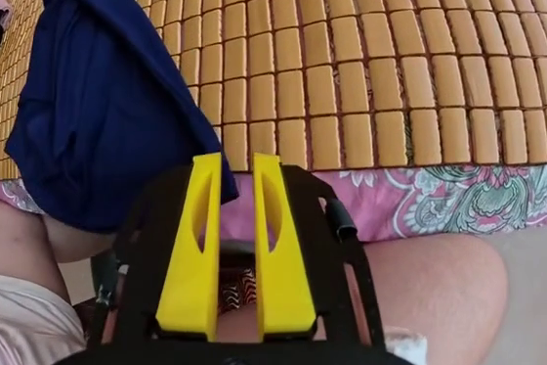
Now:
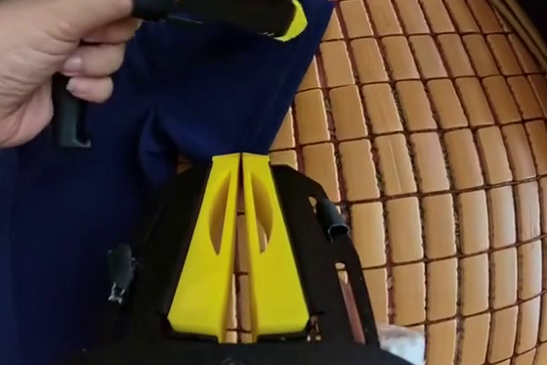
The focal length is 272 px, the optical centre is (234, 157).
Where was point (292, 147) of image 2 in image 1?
out of view
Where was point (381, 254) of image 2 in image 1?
out of view
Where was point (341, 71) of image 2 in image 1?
out of view
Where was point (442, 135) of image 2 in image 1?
out of view
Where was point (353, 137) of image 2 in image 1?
out of view
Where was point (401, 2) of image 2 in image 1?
out of view
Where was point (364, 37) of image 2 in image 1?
out of view
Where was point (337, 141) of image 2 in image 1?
out of view
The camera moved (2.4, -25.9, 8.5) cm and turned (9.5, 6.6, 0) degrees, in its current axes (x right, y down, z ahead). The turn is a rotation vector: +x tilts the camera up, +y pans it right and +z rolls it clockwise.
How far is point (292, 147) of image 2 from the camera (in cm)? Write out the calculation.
In image 1: out of view, so can't triangulate
Estimated depth: about 17.5 cm
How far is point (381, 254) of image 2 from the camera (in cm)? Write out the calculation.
In image 1: out of view, so can't triangulate
Estimated depth: about 14.1 cm
